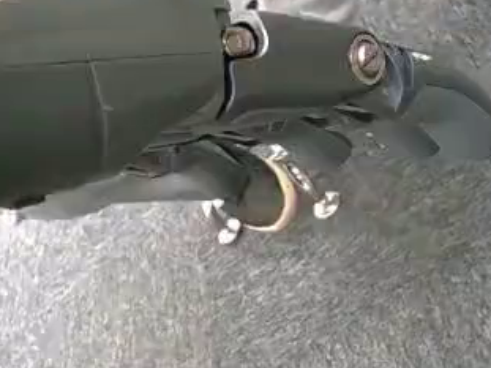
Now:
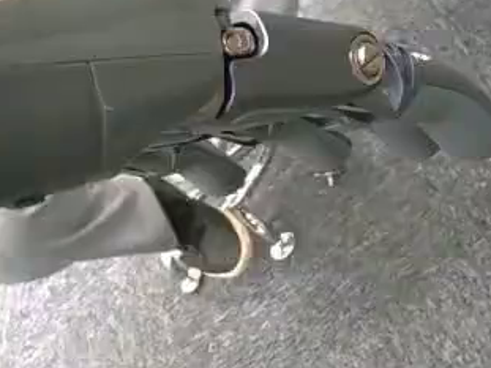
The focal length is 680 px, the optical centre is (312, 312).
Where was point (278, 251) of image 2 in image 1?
[321, 210]
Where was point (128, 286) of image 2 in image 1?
[164, 232]
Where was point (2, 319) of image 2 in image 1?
[35, 254]
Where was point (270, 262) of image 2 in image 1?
[312, 220]
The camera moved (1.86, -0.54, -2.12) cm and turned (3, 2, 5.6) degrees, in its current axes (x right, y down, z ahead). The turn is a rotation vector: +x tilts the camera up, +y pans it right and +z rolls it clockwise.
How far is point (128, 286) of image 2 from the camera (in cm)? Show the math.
In image 1: (164, 232)
Lens distortion: small
With the camera's turn undone = (164, 232) rotated by (-3, -2, -5.6) degrees = (134, 283)
Shift in x = 134 − 128 = 6 px, too small to triangulate
Depth by eye ≈ 124.9 cm
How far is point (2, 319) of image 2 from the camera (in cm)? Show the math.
In image 1: (35, 254)
Lens distortion: small
With the camera's turn undone = (35, 254) rotated by (-3, -2, -5.6) degrees = (5, 318)
Shift in x = 5 − 2 = 3 px, too small to triangulate
Depth by eye ≈ 152.8 cm
